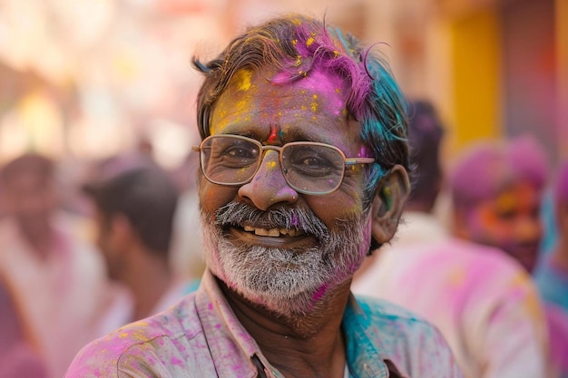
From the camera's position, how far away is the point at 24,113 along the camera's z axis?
686 centimetres

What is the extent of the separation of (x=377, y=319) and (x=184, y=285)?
1976 mm

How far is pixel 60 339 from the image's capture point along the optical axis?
471 cm

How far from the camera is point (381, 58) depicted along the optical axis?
2109mm

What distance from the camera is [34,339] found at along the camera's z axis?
4.57 metres

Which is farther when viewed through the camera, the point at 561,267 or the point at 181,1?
the point at 181,1

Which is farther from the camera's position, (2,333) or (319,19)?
(2,333)

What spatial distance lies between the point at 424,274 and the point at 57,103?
6.19 metres

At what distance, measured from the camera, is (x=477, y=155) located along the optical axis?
4.68 m

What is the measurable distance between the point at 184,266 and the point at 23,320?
3.34ft

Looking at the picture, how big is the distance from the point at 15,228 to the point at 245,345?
3.63 meters

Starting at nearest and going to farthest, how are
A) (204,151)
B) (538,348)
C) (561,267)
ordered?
1. (204,151)
2. (538,348)
3. (561,267)

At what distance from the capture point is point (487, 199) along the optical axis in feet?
14.7

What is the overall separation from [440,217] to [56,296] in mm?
2978

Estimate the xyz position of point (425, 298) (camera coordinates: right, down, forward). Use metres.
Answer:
(0.56, 0.44, 3.29)

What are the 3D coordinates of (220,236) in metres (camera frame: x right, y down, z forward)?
(-0.14, 0.11, 1.84)

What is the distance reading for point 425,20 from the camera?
12.8 meters

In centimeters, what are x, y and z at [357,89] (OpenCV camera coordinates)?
(17, -23, 190)

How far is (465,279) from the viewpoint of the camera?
3.30 metres

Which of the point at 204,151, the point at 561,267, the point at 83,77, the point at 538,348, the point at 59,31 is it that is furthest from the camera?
the point at 83,77

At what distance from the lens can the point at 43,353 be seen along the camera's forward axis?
4.55 meters

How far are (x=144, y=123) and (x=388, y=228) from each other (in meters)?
10.9

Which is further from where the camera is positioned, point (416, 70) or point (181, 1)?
point (416, 70)
